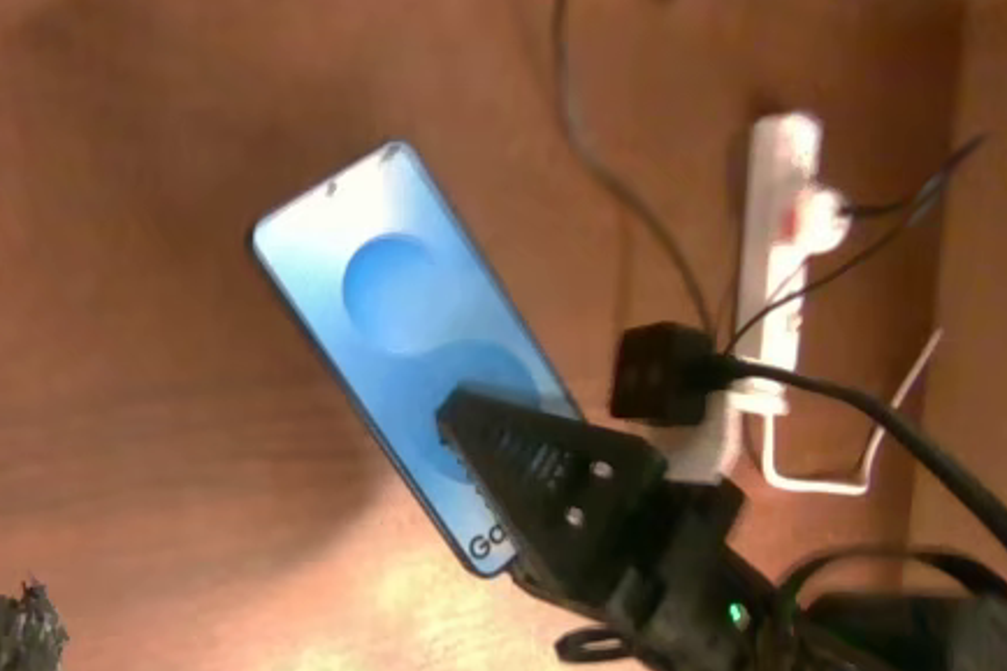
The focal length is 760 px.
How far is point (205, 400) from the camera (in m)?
0.35
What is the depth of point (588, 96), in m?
0.48
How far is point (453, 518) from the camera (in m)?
0.28
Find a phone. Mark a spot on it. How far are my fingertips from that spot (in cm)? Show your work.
Where the fingertips would meet: at (414, 654), depth ≈ 9.5 cm
Phone: at (370, 258), depth ≈ 27.7 cm
Forward = object depth - fingertip depth = 27.7 - 9.5 = 18.2 cm
Right of the fingertips ≈ -1.8 cm
Down from the fingertips ≈ -8.1 cm
Total distance = √(forward² + right² + down²) = √(18.2² + (-1.8)² + (-8.1)²) = 20.0 cm
